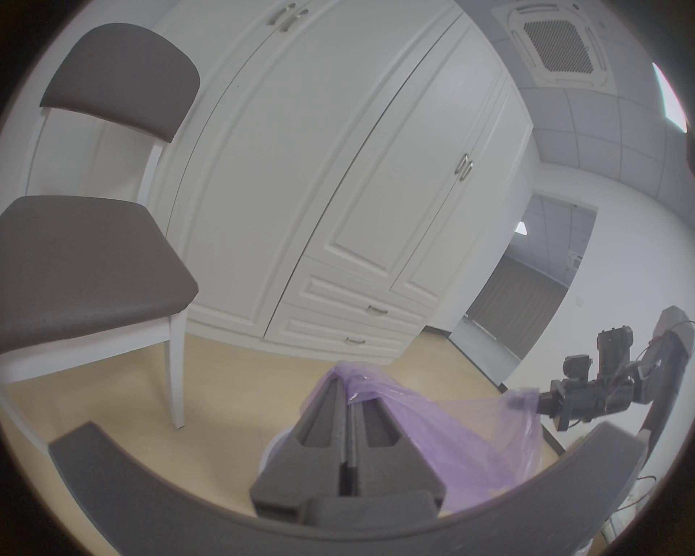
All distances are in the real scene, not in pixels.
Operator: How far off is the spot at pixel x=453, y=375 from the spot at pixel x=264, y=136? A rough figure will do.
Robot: 76 inches
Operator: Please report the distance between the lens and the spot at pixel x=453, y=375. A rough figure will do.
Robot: 54 inches
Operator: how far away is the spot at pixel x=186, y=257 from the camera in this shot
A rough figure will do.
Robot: 17 inches
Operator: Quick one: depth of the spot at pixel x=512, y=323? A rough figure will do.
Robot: 186 inches
